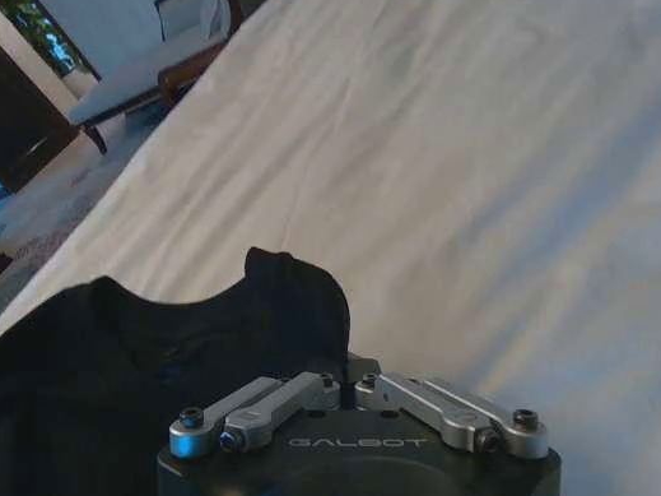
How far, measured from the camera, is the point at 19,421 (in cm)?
31.7

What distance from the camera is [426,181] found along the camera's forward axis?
17.21 inches

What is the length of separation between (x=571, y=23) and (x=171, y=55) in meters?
3.03

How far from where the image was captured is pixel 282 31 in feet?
3.66

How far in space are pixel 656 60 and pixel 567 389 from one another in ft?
0.98

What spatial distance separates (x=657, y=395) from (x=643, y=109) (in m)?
0.23

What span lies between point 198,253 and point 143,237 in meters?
0.14

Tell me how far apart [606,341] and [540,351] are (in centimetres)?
3.4

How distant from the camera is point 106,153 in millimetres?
3723

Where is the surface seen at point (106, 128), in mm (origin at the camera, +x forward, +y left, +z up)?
(4324, 1969, 1054)

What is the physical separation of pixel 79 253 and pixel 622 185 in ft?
2.14

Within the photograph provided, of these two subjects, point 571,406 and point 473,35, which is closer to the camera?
point 571,406

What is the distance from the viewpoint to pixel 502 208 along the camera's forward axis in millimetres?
369

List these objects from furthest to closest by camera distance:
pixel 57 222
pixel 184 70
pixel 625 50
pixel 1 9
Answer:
pixel 1 9 → pixel 57 222 → pixel 184 70 → pixel 625 50

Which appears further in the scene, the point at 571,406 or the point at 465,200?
the point at 465,200

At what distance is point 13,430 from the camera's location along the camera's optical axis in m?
0.31

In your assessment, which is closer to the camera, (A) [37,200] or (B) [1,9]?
(A) [37,200]

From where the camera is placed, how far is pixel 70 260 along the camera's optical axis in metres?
0.68

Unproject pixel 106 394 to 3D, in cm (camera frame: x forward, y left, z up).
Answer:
(31.3, 14.3, -9.4)

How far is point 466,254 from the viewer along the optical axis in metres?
0.36

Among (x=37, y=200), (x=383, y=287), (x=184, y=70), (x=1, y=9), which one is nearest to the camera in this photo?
(x=383, y=287)

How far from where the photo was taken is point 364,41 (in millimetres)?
744

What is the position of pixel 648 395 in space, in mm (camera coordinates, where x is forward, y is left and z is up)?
(242, -153, -71)
